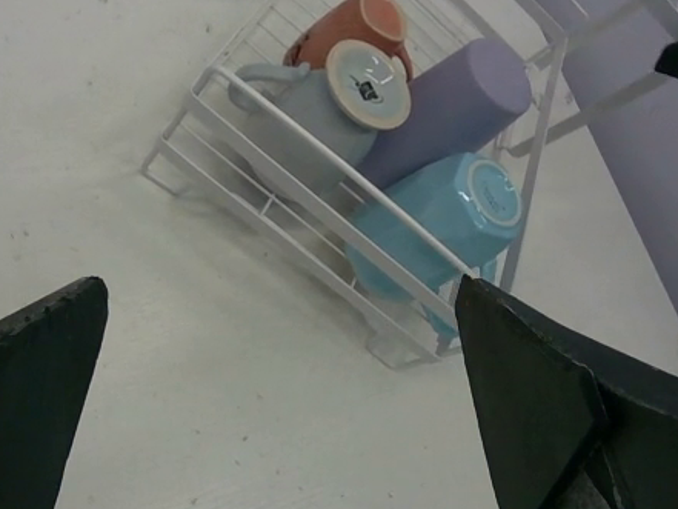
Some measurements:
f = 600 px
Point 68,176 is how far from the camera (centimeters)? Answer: 39.0cm
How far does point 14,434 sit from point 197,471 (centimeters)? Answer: 29.6cm
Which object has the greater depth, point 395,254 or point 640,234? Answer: Point 640,234
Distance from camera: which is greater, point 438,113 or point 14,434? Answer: Point 438,113
